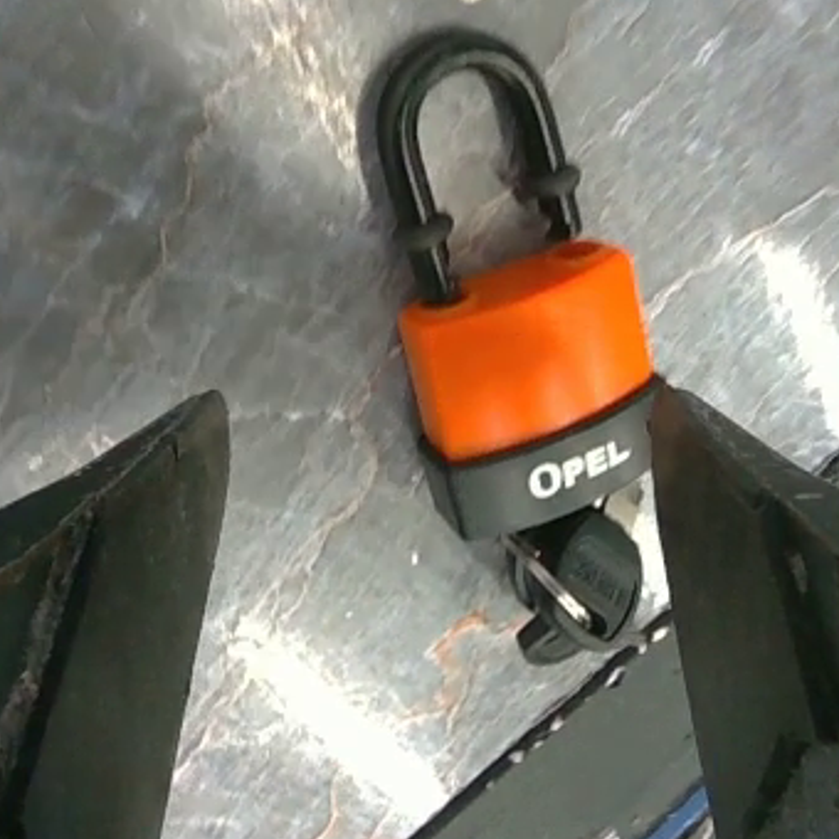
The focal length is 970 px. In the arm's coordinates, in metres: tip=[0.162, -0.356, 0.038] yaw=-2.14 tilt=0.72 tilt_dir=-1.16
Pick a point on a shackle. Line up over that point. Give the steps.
Shackle: pixel (445, 53)
Going straight down, the gripper lands at: (373, 359)
Offset right in the image ≈ 0.011 m
Offset up in the image ≈ 0.053 m
Image right, in the arm's axes = (cos(yaw), sin(yaw)) = (cos(-2.14), sin(-2.14)) = (-0.539, -0.842)
Image up, in the arm's axes = (-sin(yaw), cos(yaw)) = (0.842, -0.539)
Move = offset right · image right + offset up · image up = 0.011 · (-0.539, -0.842) + 0.053 · (0.842, -0.539) = (0.039, -0.038) m
Goal = tip + move = (0.162, -0.356) + (0.039, -0.038) = (0.201, -0.394) m
Length of the move = √(0.039² + (-0.038)²) = 0.054 m
Already lined up (within 0.02 m)? 0.054 ≥ 0.02, so no
